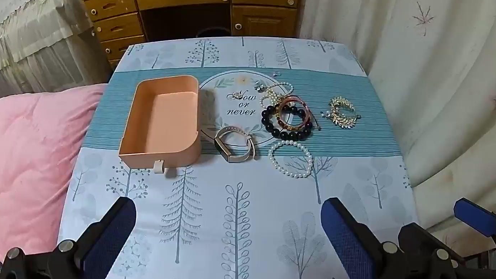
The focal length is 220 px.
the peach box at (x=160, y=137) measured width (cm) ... 13.4
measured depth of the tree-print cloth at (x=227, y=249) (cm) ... 28.6
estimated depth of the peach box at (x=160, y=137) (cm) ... 39.6
